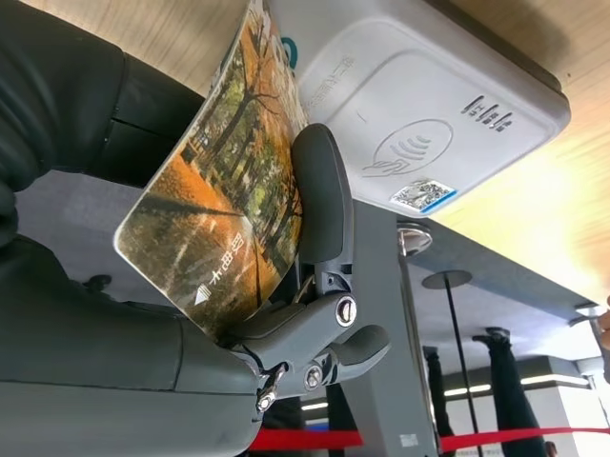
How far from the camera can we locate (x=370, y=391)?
3.548 ft

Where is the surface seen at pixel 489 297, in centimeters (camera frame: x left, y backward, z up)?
(-125.7, -279.5, -47.3)

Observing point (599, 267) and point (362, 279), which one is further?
point (362, 279)

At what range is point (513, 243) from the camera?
0.984 feet

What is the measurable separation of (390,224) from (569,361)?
5037 millimetres

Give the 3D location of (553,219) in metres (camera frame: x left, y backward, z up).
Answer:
(-0.167, -0.276, 0.006)

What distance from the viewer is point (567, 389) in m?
4.771

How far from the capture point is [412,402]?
1.133m

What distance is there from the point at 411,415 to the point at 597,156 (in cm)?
105.1

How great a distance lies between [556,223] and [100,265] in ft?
6.503

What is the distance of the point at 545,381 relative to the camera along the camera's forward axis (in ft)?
15.658

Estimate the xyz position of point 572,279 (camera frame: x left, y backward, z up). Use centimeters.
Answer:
(-24.0, -36.7, -4.6)

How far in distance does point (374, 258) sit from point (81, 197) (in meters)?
1.049

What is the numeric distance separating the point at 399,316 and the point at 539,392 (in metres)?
4.620

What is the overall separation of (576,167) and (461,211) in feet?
0.216

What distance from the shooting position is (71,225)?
62.86 inches

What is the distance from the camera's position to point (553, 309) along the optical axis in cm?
311.8

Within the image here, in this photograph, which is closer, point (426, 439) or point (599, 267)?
point (599, 267)

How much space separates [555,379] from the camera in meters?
4.744

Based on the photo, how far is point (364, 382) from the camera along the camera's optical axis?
1.104 metres
